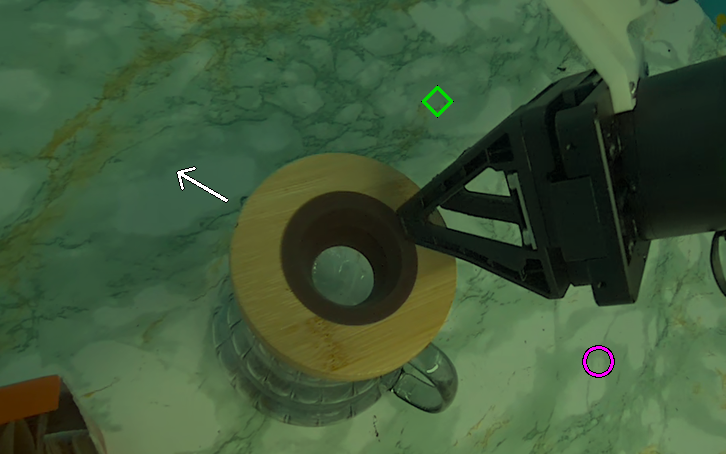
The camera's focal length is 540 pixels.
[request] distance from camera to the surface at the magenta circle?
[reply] Estimated at 36.5cm.
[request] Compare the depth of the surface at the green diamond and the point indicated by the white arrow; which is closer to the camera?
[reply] The point indicated by the white arrow, it seems.
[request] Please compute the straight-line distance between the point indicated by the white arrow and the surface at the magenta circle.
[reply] Just about 30.9cm.
